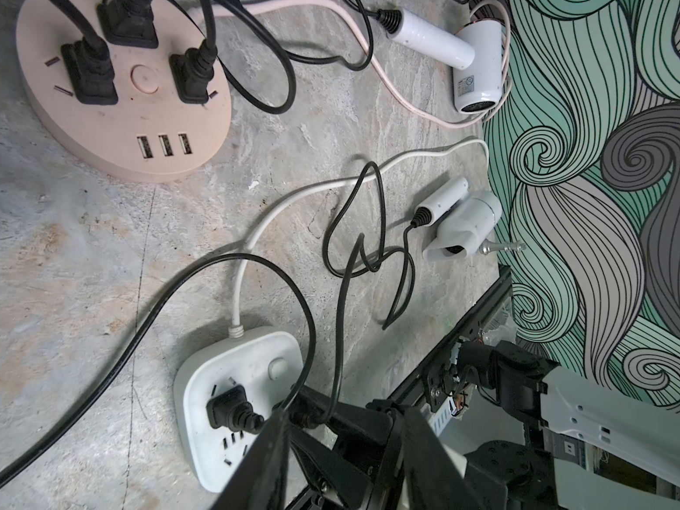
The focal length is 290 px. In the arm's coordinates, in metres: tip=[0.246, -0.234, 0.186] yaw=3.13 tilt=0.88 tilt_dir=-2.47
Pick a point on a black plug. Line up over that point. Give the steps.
Black plug: at (125, 15)
Where the gripper would land: (188, 331)
Error right in the picture ≈ -0.049 m
Error up in the picture ≈ 0.171 m
Picture right, in the arm's axes = (cos(yaw), sin(yaw)) = (cos(3.13), sin(3.13)) = (-1.000, 0.012)
Picture up, in the arm's axes = (-sin(yaw), cos(yaw)) = (-0.012, -1.000)
Move = error right · picture right + error up · picture up = -0.049 · (-1.000, 0.012) + 0.171 · (-0.012, -1.000) = (0.047, -0.172) m
New position = tip + move = (0.246, -0.234) + (0.047, -0.172) = (0.293, -0.406) m
Length of the move = √(0.047² + (-0.172)²) = 0.178 m
Lined up already (within 0.02 m)? 0.178 ≥ 0.02, so no
